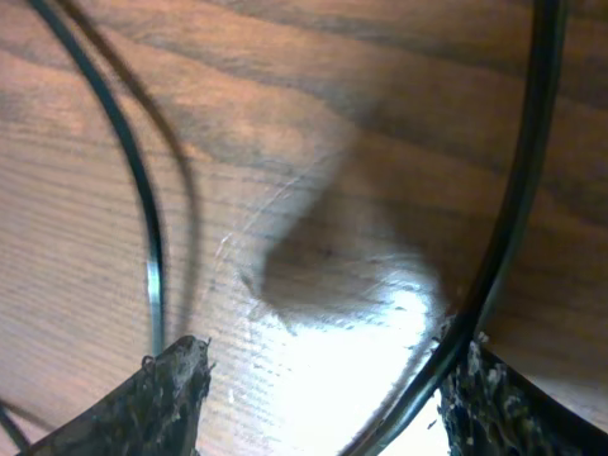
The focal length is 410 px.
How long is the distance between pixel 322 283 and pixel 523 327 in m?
0.05

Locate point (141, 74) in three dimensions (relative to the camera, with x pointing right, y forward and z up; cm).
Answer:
(-4.4, 11.1, 4.2)

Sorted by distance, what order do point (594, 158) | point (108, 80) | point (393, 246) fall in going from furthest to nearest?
point (108, 80) → point (393, 246) → point (594, 158)

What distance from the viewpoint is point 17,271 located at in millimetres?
159

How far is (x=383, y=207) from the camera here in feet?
0.31

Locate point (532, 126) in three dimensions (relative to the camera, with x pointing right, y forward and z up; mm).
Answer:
(44, 78, 20)

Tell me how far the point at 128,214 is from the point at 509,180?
10.6cm

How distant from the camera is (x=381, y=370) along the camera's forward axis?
0.11 m

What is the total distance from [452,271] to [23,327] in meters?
0.17

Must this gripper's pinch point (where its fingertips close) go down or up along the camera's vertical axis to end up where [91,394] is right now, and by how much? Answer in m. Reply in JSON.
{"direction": "down", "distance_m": 0.030}

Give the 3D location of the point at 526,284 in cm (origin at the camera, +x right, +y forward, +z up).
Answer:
(4.7, 8.6, -1.2)

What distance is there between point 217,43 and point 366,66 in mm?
38

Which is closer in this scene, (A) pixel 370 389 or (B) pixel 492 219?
(B) pixel 492 219

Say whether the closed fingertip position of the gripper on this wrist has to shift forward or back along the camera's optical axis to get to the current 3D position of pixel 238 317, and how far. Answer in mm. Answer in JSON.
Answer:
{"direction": "forward", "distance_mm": 25}

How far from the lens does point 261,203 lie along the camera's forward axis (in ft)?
0.35

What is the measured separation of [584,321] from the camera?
3.27 inches

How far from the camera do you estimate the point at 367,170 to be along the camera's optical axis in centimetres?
9.3

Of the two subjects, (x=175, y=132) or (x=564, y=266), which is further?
(x=175, y=132)

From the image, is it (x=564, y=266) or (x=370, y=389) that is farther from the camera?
(x=370, y=389)

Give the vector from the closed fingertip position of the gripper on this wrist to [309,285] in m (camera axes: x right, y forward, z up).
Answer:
(0.000, 0.013, 0.019)

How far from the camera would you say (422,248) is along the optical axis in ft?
0.30

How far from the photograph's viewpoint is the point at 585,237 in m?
0.08

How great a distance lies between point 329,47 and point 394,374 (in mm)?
80

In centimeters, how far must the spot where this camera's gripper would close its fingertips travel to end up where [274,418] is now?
4.0

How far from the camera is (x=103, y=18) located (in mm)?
111

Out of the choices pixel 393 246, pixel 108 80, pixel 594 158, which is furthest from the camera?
pixel 108 80

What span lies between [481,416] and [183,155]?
0.09m
